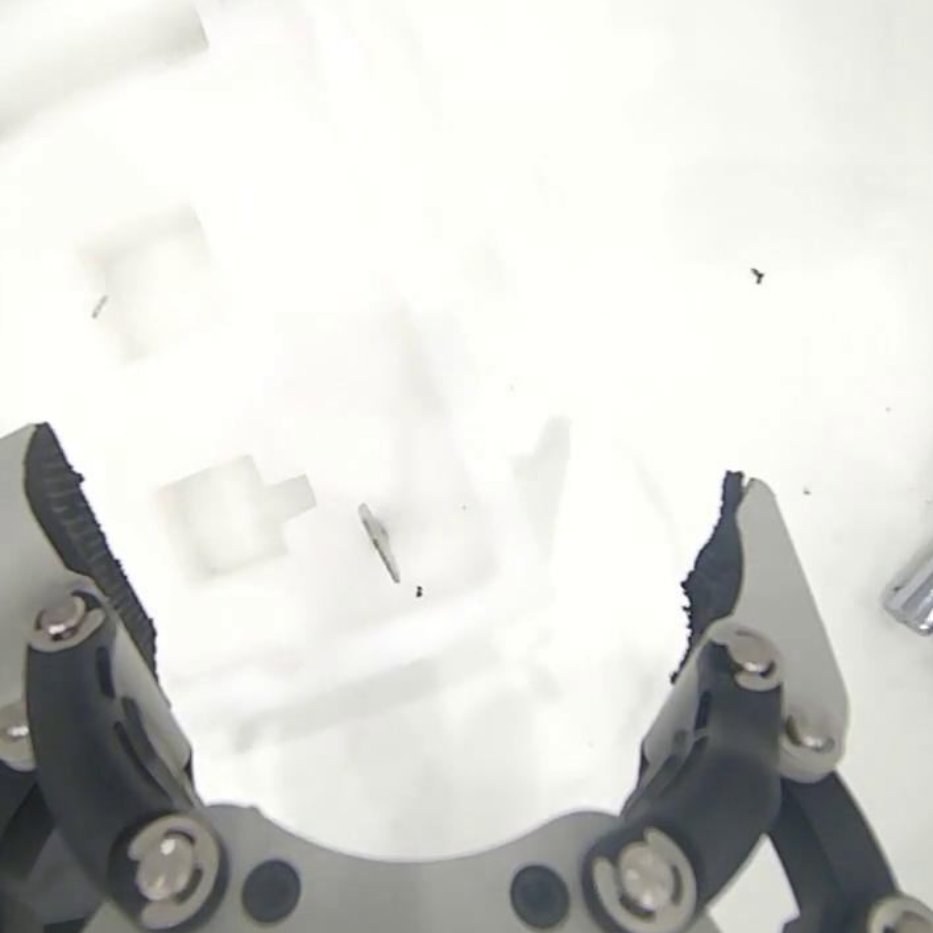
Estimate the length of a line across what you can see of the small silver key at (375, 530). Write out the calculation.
Real size ≈ 2.9 cm
Endpoints: (361, 504), (401, 579)
Apparent size = √((401 − 361)² + (579 − 504)²) = 85 px
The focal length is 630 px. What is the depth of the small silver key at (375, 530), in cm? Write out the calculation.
Depth = focal length × real size / apparent size = 630 × 2.9 / 85 = 21.5 cm
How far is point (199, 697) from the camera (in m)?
0.22
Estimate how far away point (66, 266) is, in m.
0.22
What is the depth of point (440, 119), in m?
0.25
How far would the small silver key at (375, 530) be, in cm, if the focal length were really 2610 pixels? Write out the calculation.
Depth = focal length × real size / apparent size = 2610 × 2.9 / 85 = 89.0 cm
